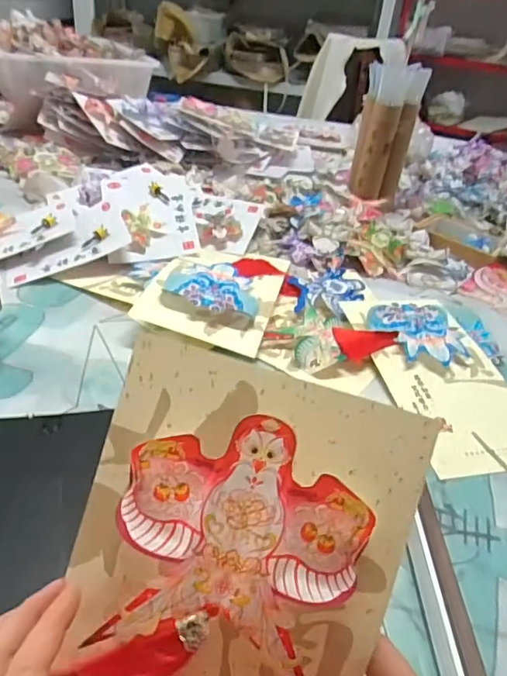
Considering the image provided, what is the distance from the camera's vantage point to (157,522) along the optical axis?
0.280 meters

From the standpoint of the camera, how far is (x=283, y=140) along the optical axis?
1416mm

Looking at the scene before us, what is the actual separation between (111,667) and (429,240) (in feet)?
3.133

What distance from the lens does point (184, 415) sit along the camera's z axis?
0.293m

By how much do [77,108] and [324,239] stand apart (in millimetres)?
673

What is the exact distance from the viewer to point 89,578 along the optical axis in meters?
0.292

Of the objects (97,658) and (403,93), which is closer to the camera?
(97,658)

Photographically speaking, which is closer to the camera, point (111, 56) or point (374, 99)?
point (374, 99)

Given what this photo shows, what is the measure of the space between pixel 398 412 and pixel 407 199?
1.096 meters

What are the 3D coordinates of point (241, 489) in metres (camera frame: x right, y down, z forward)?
(-0.006, 0.077, 0.268)

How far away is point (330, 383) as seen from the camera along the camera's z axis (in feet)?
2.290

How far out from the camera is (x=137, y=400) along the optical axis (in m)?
0.295

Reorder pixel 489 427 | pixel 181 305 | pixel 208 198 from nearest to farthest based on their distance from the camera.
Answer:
1. pixel 489 427
2. pixel 181 305
3. pixel 208 198

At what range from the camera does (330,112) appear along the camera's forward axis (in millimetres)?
2396

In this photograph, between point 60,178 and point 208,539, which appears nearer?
point 208,539

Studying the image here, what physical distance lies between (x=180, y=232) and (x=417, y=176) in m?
0.793

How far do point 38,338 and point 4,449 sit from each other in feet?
0.670

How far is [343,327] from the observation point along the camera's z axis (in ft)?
2.540

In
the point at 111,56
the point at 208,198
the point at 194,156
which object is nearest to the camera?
the point at 208,198

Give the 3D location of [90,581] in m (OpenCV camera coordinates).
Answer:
(-0.090, 0.134, 0.291)

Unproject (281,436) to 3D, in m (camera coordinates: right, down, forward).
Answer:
(0.014, 0.049, 0.266)

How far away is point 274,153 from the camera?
1.415 metres

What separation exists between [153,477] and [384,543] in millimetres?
129
